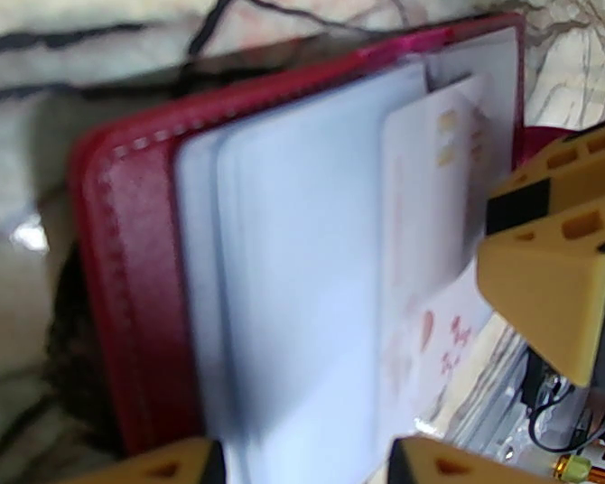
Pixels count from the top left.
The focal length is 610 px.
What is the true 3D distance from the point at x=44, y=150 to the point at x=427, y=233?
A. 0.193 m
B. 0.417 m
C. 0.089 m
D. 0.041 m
C

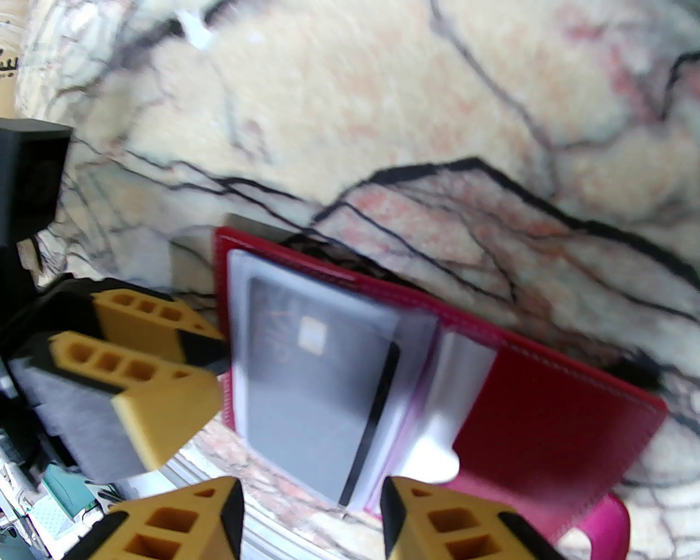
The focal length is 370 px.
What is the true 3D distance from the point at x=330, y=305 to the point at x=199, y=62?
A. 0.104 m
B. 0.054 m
A

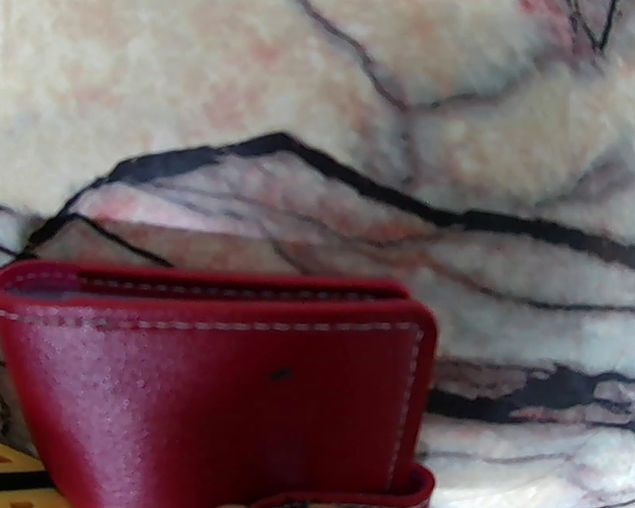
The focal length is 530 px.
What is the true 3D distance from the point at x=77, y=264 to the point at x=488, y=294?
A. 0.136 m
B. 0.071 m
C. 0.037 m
B

